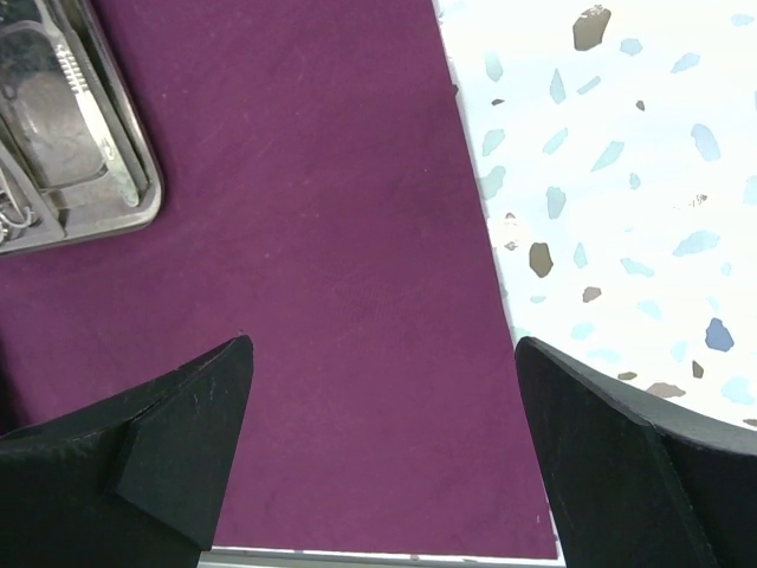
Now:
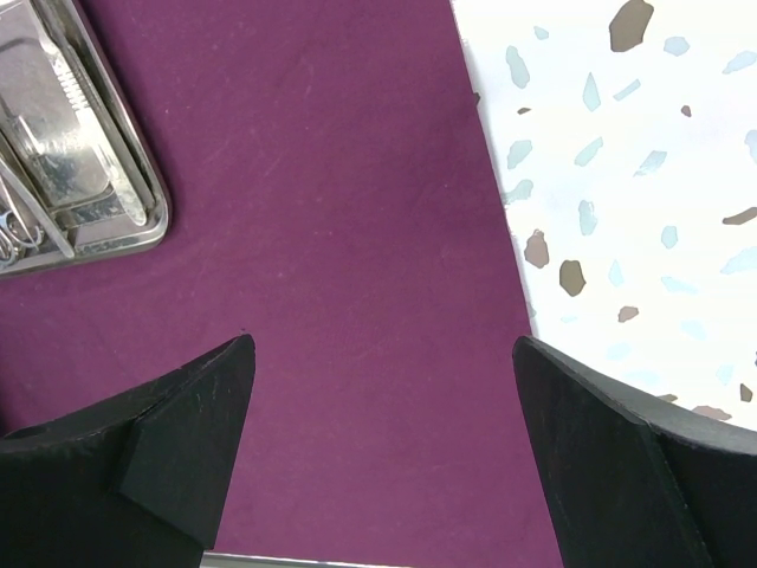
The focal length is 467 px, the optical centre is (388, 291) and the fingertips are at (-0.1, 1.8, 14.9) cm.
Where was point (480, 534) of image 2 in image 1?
[454, 515]
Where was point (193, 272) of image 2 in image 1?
[182, 253]
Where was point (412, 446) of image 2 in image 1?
[389, 427]
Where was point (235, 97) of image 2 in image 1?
[231, 83]
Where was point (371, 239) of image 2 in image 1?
[355, 221]
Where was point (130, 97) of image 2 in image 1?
[129, 81]
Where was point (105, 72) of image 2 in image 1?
[107, 57]
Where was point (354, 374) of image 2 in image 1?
[335, 355]
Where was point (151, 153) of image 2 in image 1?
[147, 135]
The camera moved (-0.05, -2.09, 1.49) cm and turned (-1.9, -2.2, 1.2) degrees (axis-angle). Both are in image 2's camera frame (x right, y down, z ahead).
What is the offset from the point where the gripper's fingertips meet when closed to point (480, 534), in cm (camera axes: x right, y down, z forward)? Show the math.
Same point in image 1: (454, 515)
Lens distortion: small
With the camera's turn undone = (454, 515) rotated by (1.9, 2.2, -1.2) degrees = (476, 496)
Parallax in y = 496 - 534 = -38 px
Pixels from centre = 496 - 291 = 205 px
Depth = (focal length * move down - pixels from centre * move ahead) / parallax = (467 * (-2.09) - 205 * 1.49) / (-38) = (-976.03 - 305.45) / (-38) = -1281.48 / (-38) = 33.7 cm
Right of the camera ≈ 6.8 cm
Down from the camera ≈ 17.7 cm
From the fingertips = (right, down, depth) - fingertips = (6.8, 17.7, 33.7) - (-0.1, 1.8, 14.9) = (6.9, 15.9, 18.8) cm
Is that point where the fingertips would close? no
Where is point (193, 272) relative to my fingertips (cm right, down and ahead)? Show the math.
Same point in image 1: (182, 253)
Lens distortion: small
With the camera's turn undone = (182, 253) rotated by (1.9, 2.2, -1.2) degrees = (202, 242)
Parallax in y = 242 - 272 = -30 px
Pixels from centre = 242 - 291 = -49 px
Depth = (focal length * move down - pixels from centre * move ahead) / parallax = (467 * (-2.09) - (-49) * 1.49) / (-30) = (-976.03 - (-73.01)) / (-30) = -903.02 / (-30) = 30.1 cm
Right of the camera = (x - centre x) * depth / focal length = (193 - 388) * 30.1 / 467 = -12.6 cm
Down from the camera = (y - centre y) * depth / focal length = (272 - 291) * 30.1 / 467 = -1.2 cm
From the fingertips = (right, down, depth) - fingertips = (-12.6, -1.2, 30.1) - (-0.1, 1.8, 14.9) = (-12.5, -3.0, 15.2) cm
Is that point where the fingertips would close? no
